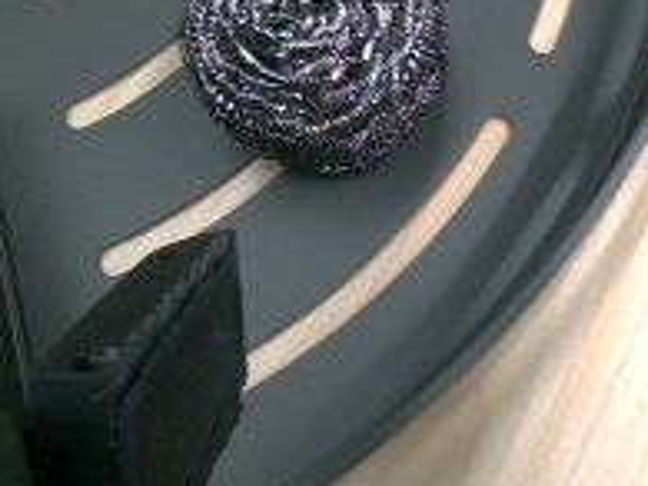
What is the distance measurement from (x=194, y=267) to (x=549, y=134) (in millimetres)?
122

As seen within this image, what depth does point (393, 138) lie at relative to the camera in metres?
0.171

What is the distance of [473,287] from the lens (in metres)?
0.178

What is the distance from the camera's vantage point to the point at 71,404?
0.068 metres

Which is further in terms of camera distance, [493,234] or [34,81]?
[34,81]

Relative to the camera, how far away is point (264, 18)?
154 mm

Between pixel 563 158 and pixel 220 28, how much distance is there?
0.293 feet

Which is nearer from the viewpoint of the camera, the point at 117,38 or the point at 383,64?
the point at 383,64

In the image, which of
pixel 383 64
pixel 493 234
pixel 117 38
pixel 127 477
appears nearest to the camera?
pixel 127 477

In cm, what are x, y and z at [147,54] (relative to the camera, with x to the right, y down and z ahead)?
(-4.6, -5.1, 20.2)

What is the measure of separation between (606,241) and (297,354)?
3.26 inches

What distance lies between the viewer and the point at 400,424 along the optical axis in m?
0.166

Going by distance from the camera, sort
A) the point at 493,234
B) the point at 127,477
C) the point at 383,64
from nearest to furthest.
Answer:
1. the point at 127,477
2. the point at 383,64
3. the point at 493,234

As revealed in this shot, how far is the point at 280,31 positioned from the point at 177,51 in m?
0.058

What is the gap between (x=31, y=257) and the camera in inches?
7.71

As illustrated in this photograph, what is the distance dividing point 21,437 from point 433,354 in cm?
11.9

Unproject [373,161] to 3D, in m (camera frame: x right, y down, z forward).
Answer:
(0.013, -0.020, 0.179)

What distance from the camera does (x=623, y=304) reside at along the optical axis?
17.2 cm

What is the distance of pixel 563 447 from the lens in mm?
168

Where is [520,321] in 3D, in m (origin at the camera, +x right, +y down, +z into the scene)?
(0.049, 0.019, 0.175)

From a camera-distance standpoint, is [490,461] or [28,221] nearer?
[490,461]

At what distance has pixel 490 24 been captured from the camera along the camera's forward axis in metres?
0.190

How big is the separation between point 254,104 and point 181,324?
0.275 ft
